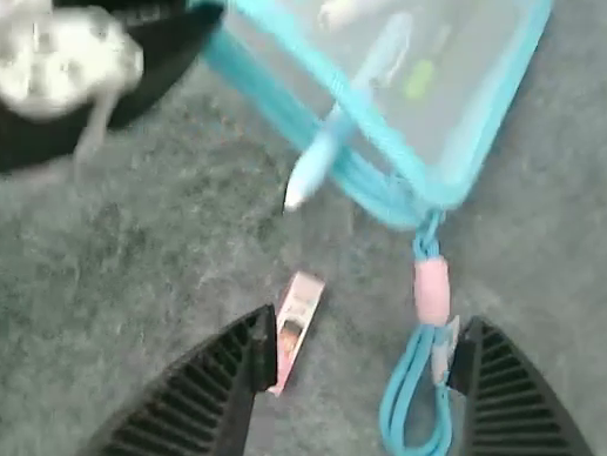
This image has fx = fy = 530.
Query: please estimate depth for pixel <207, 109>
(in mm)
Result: Around 288 mm.
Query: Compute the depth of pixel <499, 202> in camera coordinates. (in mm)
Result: Around 297 mm.
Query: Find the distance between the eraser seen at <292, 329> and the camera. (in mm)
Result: Around 264 mm.
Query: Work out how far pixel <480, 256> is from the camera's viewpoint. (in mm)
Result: Around 290 mm.
